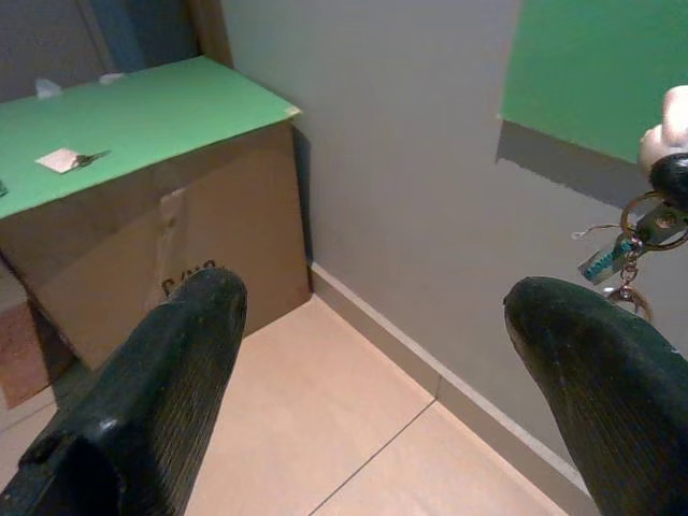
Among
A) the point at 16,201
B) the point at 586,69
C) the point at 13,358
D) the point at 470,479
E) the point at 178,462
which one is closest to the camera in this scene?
the point at 178,462

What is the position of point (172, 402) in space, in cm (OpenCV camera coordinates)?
(-2.6, 2.1, 6.5)

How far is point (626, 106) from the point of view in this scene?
377 mm

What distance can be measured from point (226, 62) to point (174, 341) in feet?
3.38

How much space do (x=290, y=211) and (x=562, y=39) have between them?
0.59 meters

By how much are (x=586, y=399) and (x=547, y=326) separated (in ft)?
0.05

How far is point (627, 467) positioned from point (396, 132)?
0.61 meters

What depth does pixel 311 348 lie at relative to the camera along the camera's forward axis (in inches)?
38.28

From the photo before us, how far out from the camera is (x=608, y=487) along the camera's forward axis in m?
0.07

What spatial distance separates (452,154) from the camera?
22.54 inches

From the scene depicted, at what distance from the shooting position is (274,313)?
1.02m

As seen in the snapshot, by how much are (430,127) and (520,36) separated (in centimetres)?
17.6

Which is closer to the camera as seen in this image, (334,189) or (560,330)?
(560,330)

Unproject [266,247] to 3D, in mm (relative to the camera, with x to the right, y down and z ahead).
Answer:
(-165, -22, 894)

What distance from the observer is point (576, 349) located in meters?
0.08

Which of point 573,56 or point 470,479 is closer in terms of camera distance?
point 573,56

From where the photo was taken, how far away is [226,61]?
3.151ft

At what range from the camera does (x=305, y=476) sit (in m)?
0.79

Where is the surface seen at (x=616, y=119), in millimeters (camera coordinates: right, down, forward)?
(243, -125, 388)

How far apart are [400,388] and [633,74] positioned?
695 millimetres

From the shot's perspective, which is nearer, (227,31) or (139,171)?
(139,171)

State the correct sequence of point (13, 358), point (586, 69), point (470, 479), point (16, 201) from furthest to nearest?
point (13, 358) > point (470, 479) > point (16, 201) > point (586, 69)

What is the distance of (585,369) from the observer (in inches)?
2.91
